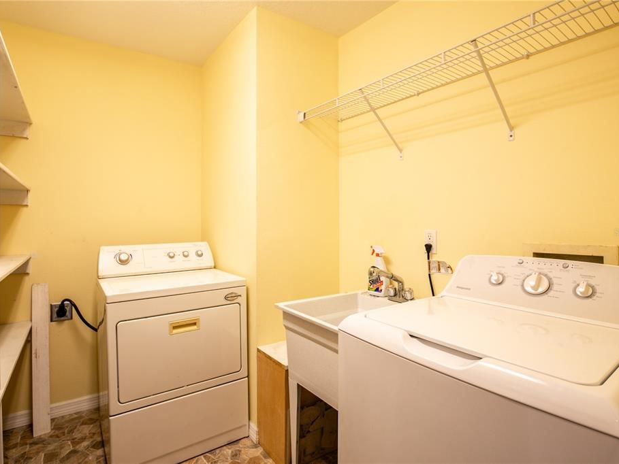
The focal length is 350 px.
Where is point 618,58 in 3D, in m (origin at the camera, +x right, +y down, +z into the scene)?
(1.02, -0.57, 1.16)

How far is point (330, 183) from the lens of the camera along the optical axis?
7.41ft

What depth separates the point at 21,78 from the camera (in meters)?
2.11

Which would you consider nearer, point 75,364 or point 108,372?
point 108,372

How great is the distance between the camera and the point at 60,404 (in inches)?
87.6

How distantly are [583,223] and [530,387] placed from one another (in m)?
0.85

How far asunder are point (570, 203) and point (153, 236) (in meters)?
2.46

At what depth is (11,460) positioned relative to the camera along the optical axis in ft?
5.84

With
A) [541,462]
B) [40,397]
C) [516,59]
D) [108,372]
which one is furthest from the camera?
[40,397]

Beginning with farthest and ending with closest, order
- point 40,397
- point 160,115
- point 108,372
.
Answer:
point 160,115
point 40,397
point 108,372

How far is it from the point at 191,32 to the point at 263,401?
2.26 m

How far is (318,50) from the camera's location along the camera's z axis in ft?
7.21

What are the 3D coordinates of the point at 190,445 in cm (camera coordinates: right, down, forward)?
(-62, 112, 180)

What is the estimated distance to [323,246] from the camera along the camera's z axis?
87.4 inches

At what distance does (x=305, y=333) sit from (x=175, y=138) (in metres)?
1.91

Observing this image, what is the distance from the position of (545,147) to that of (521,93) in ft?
0.79

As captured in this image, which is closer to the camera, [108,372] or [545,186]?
[545,186]

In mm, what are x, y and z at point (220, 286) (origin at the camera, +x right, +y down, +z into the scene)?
(-484, 295, 1886)

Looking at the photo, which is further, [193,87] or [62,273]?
[193,87]

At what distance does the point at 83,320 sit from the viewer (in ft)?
7.31

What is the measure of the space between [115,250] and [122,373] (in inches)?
33.0

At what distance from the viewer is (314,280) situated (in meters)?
2.18

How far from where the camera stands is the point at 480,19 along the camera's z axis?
1.50m
